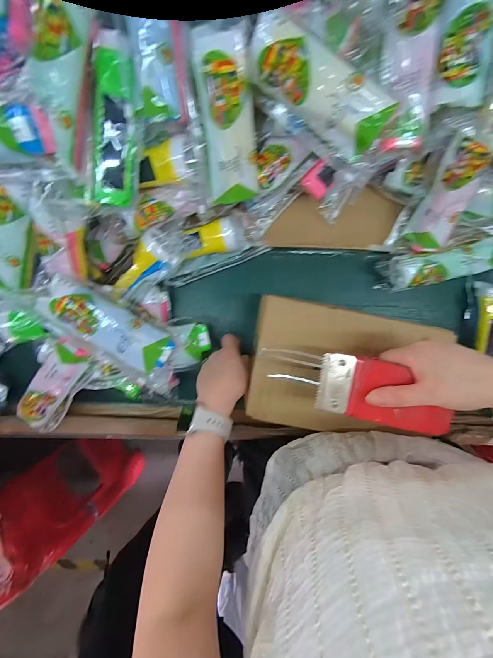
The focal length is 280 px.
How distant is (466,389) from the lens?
0.26 m

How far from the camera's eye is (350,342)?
0.39 m

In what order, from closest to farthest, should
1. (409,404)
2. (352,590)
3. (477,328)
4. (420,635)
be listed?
1. (420,635)
2. (352,590)
3. (409,404)
4. (477,328)

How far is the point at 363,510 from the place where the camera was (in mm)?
211

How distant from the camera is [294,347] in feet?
1.28

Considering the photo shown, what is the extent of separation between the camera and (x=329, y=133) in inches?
12.78

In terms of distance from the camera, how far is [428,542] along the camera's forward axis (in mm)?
165

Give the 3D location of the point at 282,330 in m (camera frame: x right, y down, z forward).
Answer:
(0.049, 0.002, 0.386)

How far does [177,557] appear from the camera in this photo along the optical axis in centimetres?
28.2

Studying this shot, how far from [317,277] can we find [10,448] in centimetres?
90.3

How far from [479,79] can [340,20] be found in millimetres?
155

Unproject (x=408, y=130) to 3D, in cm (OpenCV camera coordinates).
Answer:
(18.0, -22.2, 31.8)

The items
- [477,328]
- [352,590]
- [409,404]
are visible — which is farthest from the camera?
[477,328]

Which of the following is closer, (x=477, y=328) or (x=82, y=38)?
(x=82, y=38)

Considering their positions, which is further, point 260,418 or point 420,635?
point 260,418

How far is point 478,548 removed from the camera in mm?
155

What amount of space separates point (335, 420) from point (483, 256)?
1.121ft

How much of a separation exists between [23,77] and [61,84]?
35 mm

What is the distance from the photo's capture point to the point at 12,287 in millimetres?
395

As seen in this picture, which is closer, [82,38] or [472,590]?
[472,590]

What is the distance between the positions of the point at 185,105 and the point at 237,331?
1.093 feet

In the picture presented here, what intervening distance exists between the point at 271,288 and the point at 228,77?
0.30 m

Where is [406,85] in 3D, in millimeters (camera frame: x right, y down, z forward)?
(168, -256, 300)
